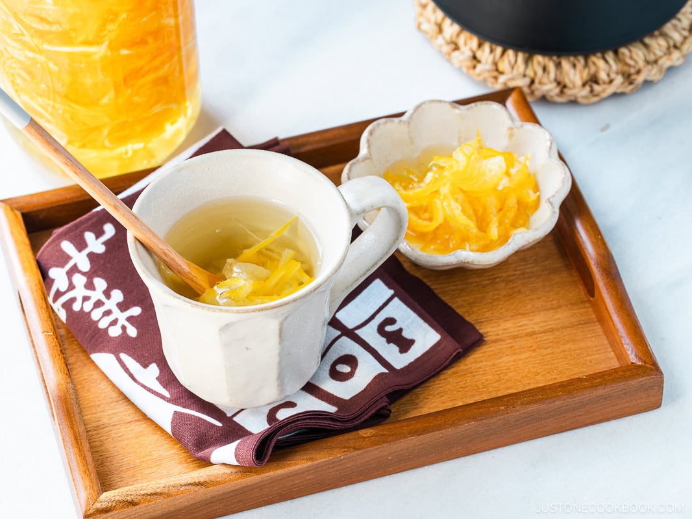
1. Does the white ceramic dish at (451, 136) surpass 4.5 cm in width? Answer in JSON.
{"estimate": true}
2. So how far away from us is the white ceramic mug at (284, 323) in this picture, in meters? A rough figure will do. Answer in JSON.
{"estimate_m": 0.49}
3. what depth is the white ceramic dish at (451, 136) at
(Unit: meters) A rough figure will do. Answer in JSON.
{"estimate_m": 0.63}
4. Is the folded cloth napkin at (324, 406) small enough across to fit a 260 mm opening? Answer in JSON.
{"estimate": true}
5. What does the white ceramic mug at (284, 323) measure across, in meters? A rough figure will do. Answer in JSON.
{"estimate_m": 0.08}
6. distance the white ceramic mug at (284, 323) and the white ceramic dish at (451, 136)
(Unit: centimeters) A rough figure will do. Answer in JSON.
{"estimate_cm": 18}
